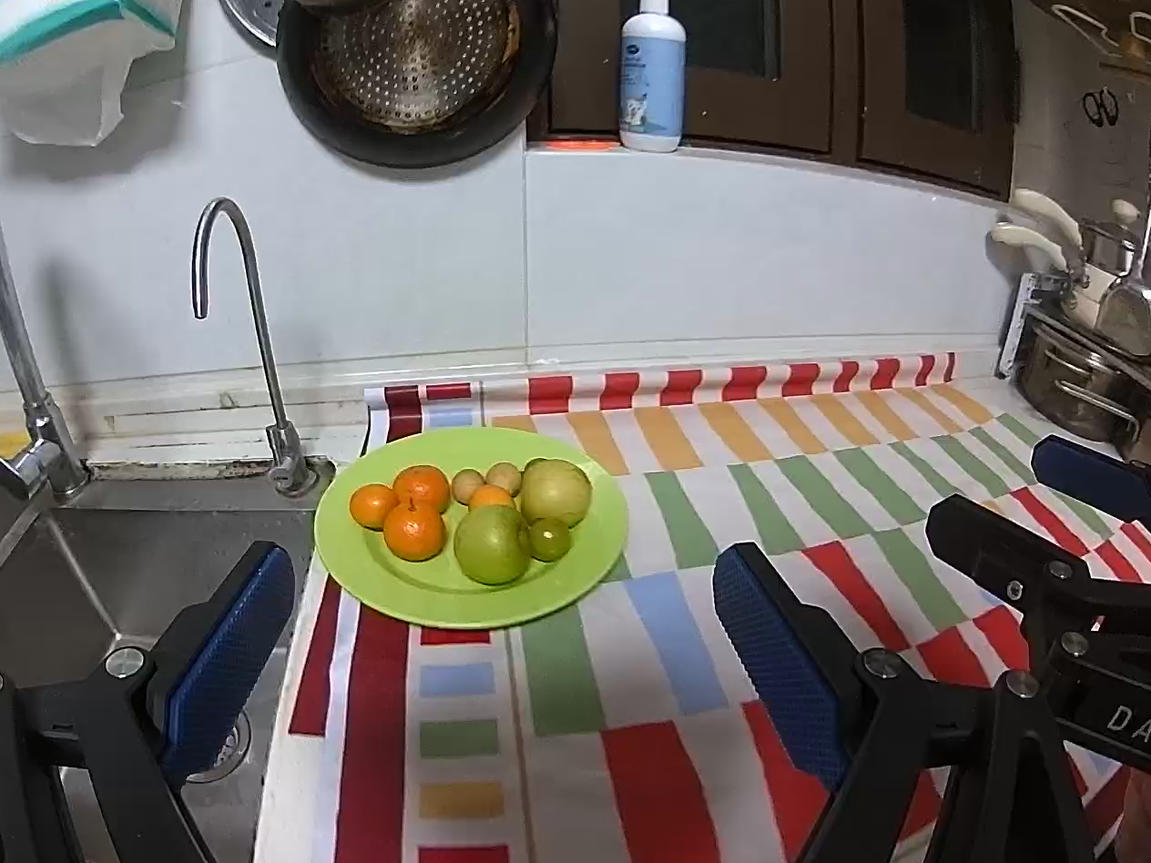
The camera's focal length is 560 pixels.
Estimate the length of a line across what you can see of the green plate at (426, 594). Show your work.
Actual size ≈ 21.3 cm
Edge pixels: (315, 527), (626, 527)
Size in the image = 626 - 315 = 311 px
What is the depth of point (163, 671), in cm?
6.8
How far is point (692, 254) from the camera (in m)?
0.505
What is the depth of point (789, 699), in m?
0.074
